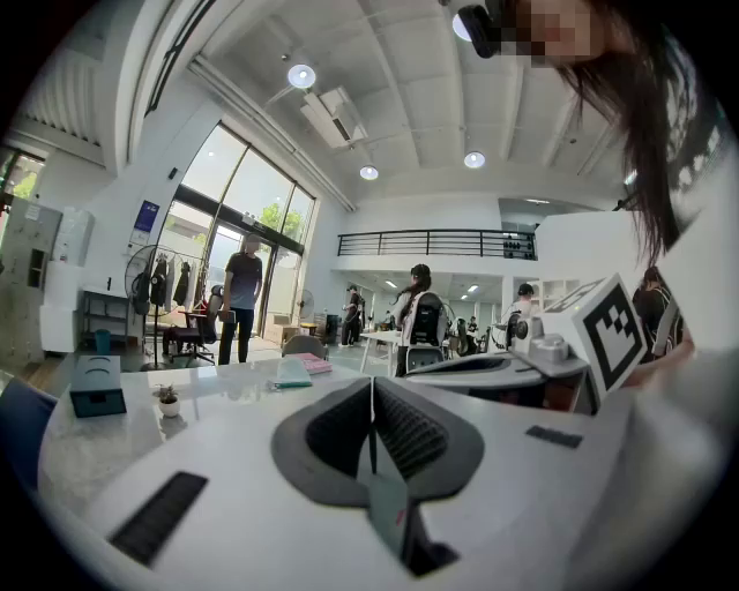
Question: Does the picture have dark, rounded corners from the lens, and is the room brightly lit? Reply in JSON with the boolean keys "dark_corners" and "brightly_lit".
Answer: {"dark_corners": true, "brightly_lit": true}

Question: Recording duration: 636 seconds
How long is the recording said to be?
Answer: 636 seconds

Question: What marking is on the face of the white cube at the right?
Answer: It has a black and white square marker pattern, like a fiducial tag.

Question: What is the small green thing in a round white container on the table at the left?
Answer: It is a small potted plant.

Question: How far apart are pixel (415, 156) and the spot near (292, 372) in real space, point to point, in m?
Answer: approx. 5.98 meters

Question: Depth check: which is nearer the camera, the spot near (292, 372) or pixel (446, 272)?
Answer: the spot near (292, 372)

